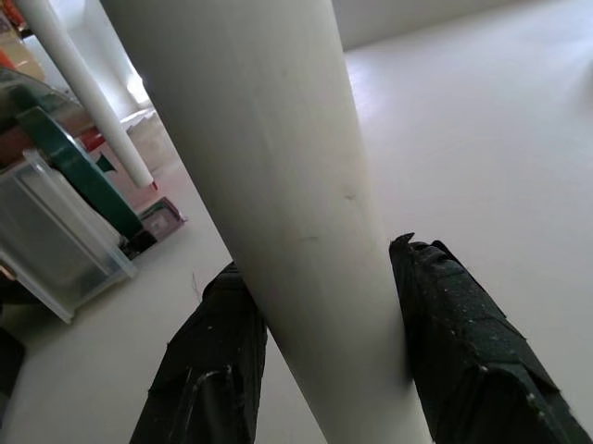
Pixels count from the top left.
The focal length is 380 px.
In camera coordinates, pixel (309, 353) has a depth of 7.2 cm.
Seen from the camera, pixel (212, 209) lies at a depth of 6.4 cm.
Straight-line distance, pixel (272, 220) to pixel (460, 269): 4.0 cm.
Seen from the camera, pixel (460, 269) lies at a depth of 7.5 cm.
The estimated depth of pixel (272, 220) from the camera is 6.0 cm.
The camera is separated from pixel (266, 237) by 6.2 cm.
